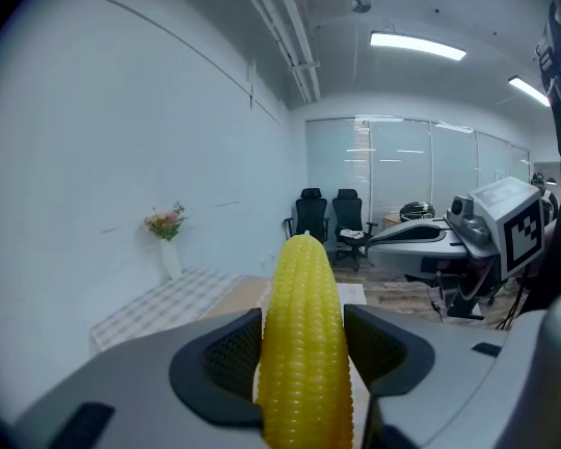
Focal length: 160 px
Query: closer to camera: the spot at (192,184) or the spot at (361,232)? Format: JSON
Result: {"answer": "spot at (192,184)"}
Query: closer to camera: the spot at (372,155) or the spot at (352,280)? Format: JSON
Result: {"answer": "spot at (352,280)"}
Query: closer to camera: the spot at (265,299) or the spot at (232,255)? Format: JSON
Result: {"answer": "spot at (265,299)"}
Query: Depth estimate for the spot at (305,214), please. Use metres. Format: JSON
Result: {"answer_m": 2.44}
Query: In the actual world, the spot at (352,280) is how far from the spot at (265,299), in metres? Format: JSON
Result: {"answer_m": 1.66}
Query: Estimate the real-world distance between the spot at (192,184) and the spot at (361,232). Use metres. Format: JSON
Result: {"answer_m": 2.11}
